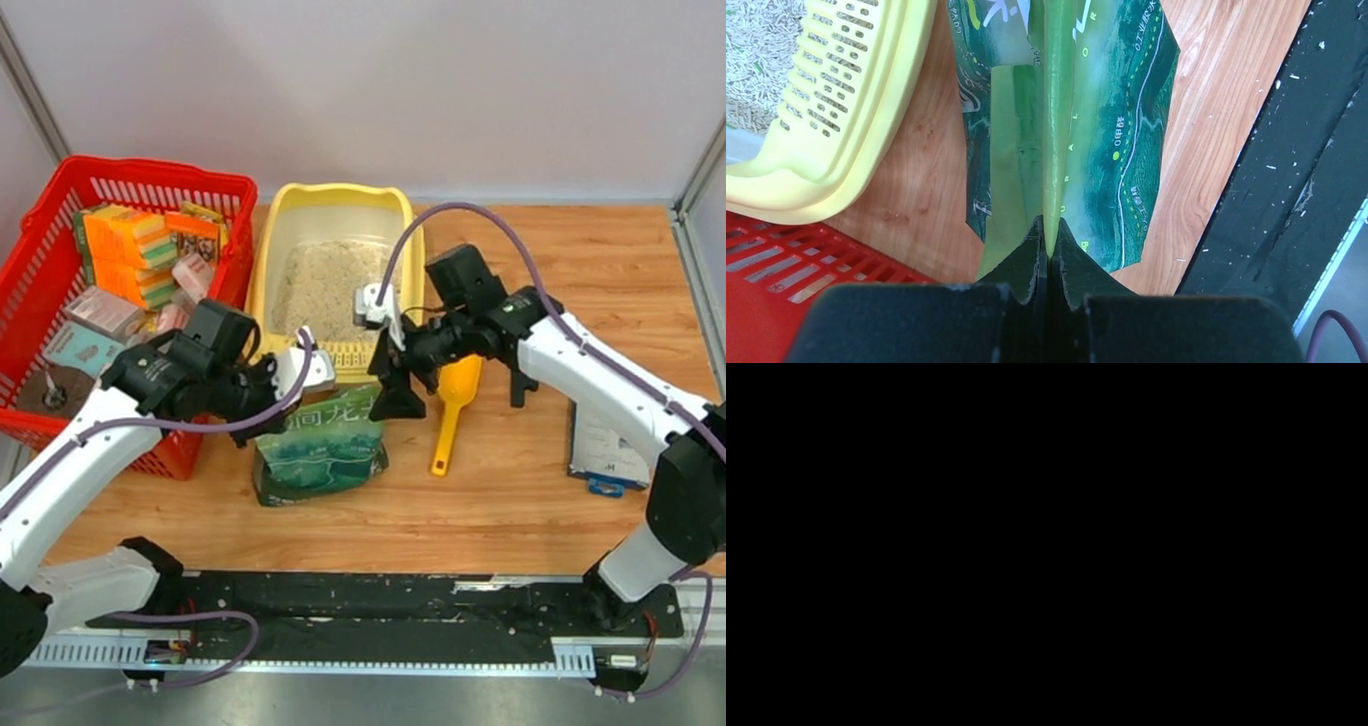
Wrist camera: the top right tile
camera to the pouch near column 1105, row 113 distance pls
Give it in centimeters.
15.6

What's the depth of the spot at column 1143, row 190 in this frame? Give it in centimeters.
18.8

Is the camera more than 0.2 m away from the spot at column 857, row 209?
Yes.

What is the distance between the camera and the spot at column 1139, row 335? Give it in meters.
0.030

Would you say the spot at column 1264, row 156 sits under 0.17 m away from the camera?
No.

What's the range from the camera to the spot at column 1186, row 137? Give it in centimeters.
29.0

